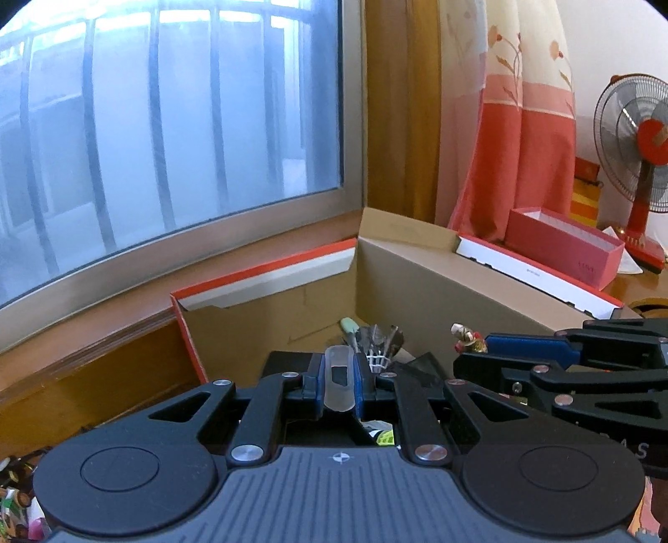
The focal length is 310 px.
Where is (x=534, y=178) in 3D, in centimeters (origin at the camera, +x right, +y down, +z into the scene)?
(48.5, -27.6, 65.2)

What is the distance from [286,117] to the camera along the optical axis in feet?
1.50

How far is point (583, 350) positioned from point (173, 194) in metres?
0.47

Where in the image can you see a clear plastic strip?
(338, 384)

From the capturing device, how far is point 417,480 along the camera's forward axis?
4.9cm

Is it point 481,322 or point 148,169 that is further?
point 148,169

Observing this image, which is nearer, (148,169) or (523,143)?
(148,169)

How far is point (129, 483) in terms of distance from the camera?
40 mm

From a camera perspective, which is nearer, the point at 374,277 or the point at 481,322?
the point at 481,322

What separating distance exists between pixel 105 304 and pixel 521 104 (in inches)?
33.84

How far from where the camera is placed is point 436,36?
0.44 metres

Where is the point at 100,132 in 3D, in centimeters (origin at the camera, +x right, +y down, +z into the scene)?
(-30.5, -19.5, 27.0)

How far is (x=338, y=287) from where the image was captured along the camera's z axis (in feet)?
1.37

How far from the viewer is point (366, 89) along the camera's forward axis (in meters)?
0.51

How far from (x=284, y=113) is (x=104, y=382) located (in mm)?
463

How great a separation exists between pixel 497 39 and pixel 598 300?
1.945 ft

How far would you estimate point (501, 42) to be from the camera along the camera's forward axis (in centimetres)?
47.2

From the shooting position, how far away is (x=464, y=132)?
1.760 feet

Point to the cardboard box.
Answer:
[480, 288]
